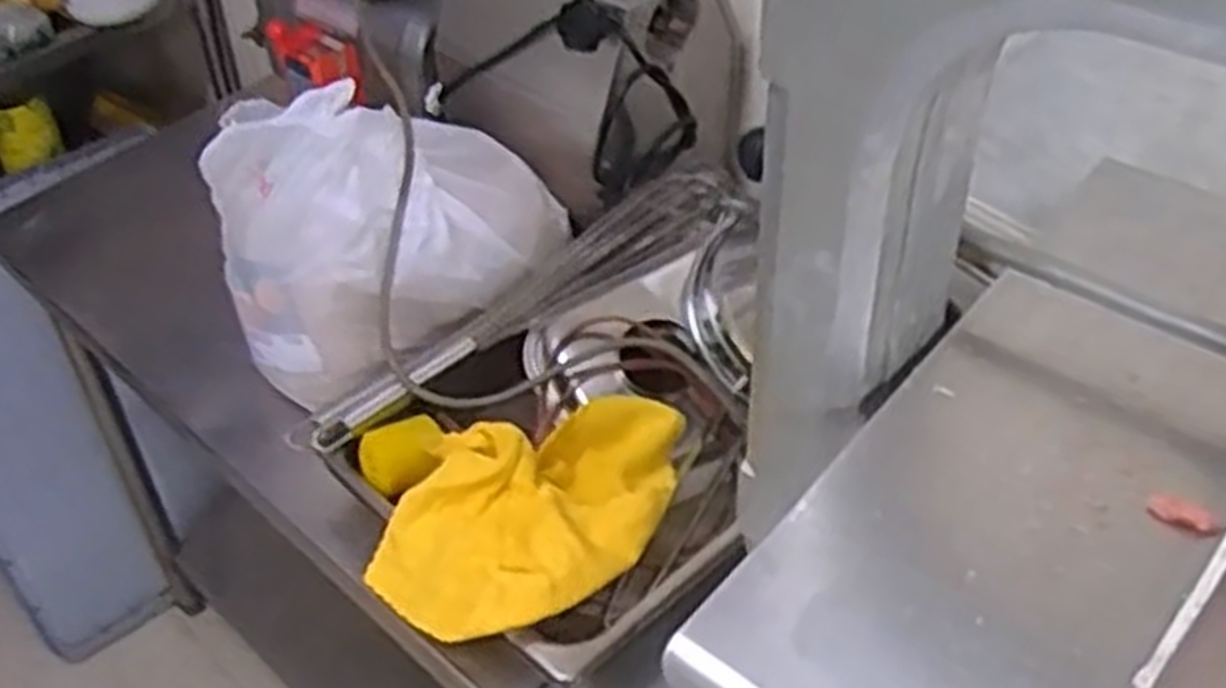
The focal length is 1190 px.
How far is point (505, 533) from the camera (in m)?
0.881
